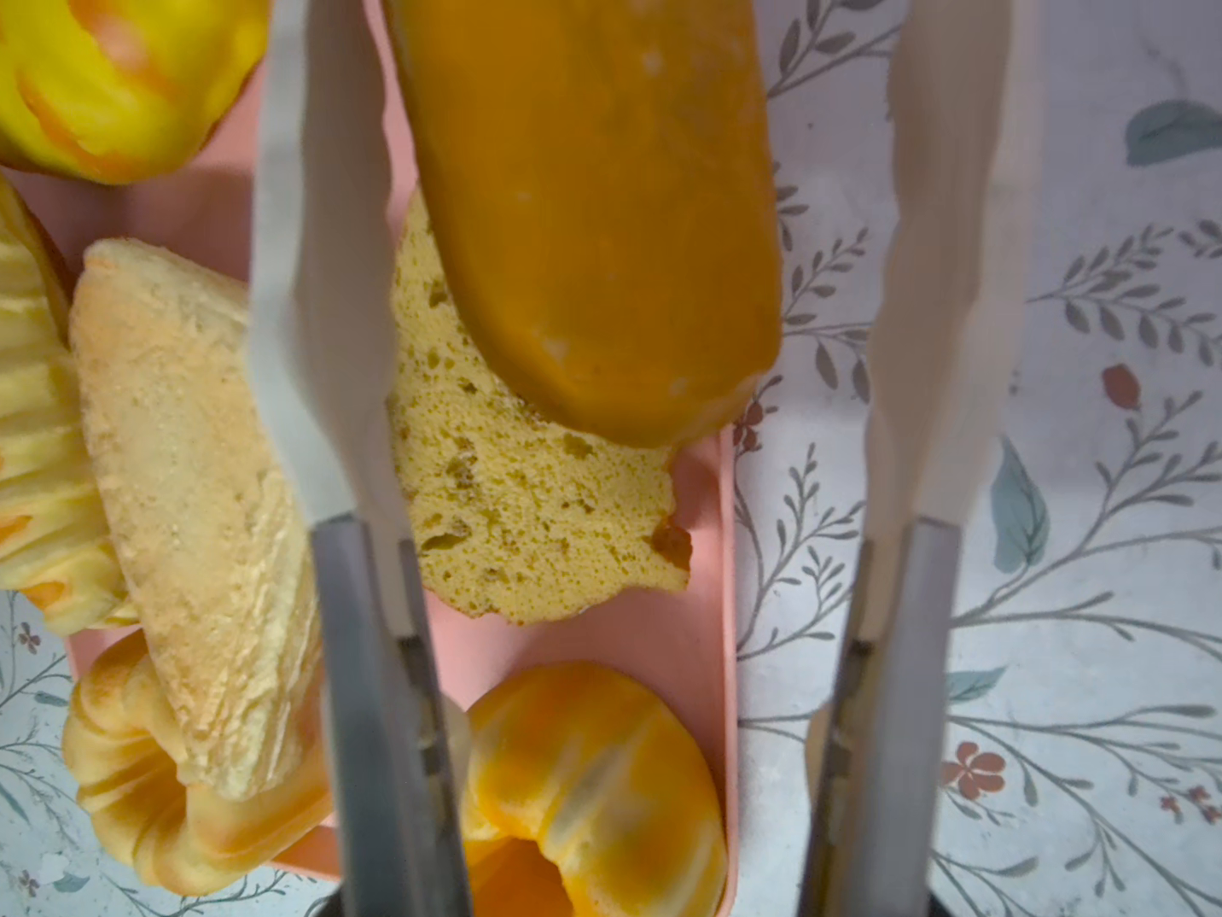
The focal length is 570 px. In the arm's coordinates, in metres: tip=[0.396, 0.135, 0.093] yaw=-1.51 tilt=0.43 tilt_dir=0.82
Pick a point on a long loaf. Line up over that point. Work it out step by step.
Long loaf: at (592, 222)
Where the gripper would land: (706, 645)
Gap right in the image ≈ -0.002 m
Gap up in the image ≈ 0.086 m
Image right, in the arm's axes = (cos(yaw), sin(yaw)) = (cos(-1.51), sin(-1.51)) = (0.061, -0.998)
Image up, in the arm's axes = (-sin(yaw), cos(yaw)) = (0.998, 0.061)
Move = gap right · image right + gap up · image up = -0.002 · (0.061, -0.998) + 0.086 · (0.998, 0.061) = (0.086, 0.007) m
Goal = tip + move = (0.396, 0.135) + (0.086, 0.007) = (0.482, 0.142) m
Length of the move = √(0.086² + 0.007²) = 0.086 m
Lined up to begin with (within 0.02 m)? 0.086 ≥ 0.02, so no
